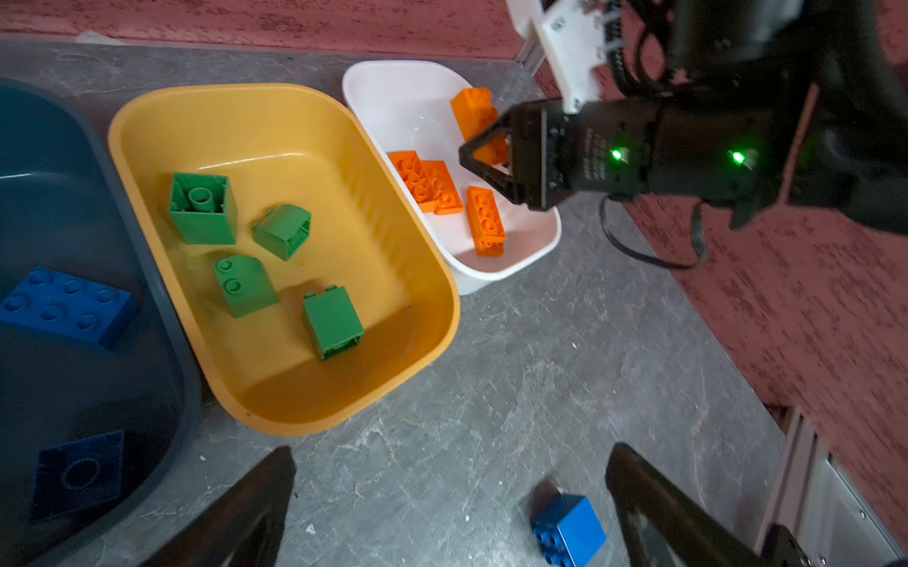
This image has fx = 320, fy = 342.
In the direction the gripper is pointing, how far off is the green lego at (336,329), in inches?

5.1 in.

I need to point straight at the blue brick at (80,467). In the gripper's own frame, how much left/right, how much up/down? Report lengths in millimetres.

Left by 187 mm / down by 65 mm.

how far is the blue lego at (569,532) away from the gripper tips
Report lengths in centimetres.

21.6 cm.

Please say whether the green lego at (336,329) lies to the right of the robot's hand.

No.

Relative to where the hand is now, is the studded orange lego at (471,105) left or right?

Right.

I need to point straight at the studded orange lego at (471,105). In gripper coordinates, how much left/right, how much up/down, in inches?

Right by 0.8 in / up by 3.6 in.

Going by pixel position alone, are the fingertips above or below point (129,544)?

Above.

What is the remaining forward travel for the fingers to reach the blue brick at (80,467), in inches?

1.8 in.

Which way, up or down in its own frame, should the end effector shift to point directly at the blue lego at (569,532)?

Down.

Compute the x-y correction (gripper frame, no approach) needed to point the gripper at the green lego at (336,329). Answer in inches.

Left by 3.1 in / down by 1.7 in.

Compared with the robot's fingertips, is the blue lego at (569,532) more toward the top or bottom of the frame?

Bottom.

